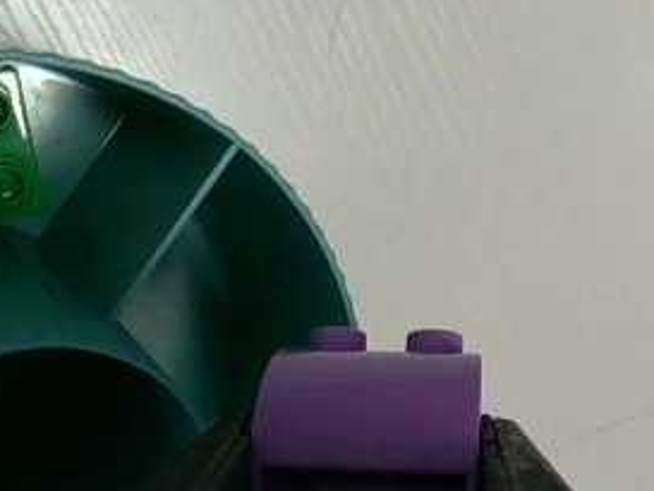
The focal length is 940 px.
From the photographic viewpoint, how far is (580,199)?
0.35 metres

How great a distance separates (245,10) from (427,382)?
175mm

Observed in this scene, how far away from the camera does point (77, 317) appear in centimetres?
17.0

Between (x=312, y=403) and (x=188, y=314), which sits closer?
(x=312, y=403)

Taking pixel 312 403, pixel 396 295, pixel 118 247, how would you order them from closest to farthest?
1. pixel 312 403
2. pixel 118 247
3. pixel 396 295

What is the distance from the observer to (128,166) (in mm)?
221

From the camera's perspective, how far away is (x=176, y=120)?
20.7cm

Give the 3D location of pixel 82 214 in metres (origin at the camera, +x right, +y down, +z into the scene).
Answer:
(-0.056, -0.007, 0.224)

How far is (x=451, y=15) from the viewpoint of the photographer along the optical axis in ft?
1.02

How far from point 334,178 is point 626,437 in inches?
7.42

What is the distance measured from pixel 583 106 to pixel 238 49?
135 millimetres

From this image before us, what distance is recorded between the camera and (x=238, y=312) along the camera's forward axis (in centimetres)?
25.6

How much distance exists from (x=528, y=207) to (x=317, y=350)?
213mm

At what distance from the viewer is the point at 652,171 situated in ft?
1.21

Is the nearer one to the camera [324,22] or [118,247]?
[118,247]

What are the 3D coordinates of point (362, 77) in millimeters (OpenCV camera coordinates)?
(12, -52, 301)

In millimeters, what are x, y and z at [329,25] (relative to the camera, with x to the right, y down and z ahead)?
(1, -66, 292)

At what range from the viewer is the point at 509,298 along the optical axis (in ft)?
1.14

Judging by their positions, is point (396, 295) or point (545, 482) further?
point (396, 295)

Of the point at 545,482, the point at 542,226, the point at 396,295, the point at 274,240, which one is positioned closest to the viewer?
the point at 545,482

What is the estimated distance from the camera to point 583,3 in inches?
13.13

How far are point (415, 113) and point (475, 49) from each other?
0.03m

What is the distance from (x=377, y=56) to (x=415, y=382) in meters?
0.19
